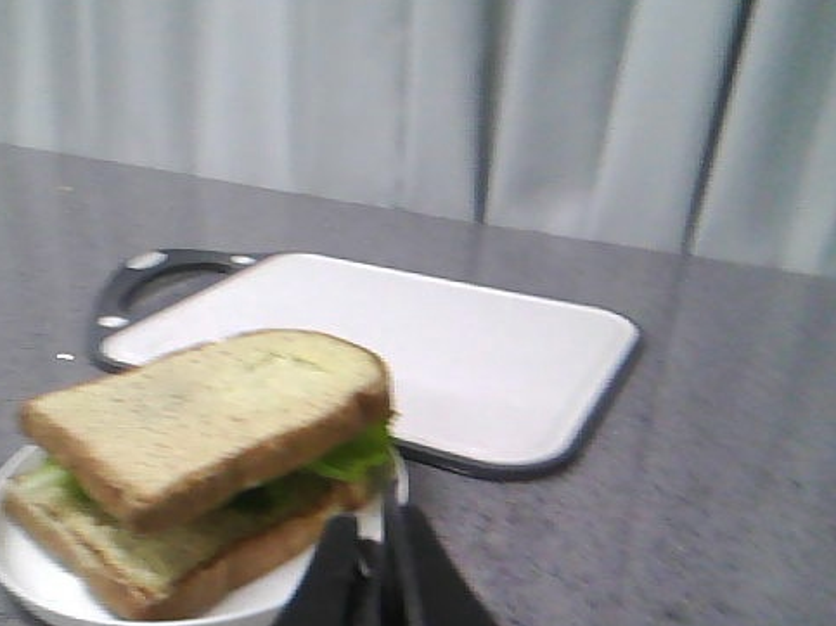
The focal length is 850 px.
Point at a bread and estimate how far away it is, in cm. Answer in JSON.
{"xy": [165, 438], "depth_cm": 33.3}
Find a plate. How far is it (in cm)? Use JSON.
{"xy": [52, 594], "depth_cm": 34.2}
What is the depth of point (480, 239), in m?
0.785
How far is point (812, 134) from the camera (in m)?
0.688
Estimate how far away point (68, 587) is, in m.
0.346
